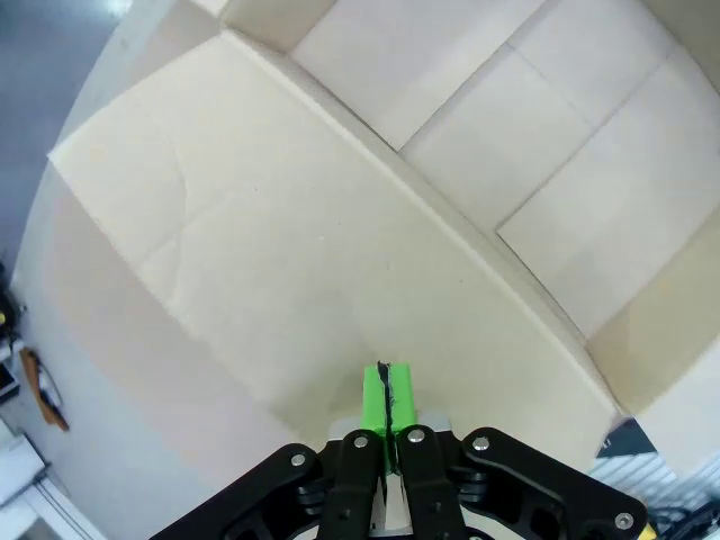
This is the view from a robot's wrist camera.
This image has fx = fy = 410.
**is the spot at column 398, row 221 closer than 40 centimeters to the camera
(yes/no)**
Yes.

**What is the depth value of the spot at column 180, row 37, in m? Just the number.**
0.311

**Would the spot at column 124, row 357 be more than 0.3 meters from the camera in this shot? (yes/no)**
Yes.

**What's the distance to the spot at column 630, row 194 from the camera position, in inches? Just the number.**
10.6

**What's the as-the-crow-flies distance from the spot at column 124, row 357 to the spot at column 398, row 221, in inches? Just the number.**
16.4

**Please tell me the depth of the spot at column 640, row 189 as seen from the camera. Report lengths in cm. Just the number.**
26.6

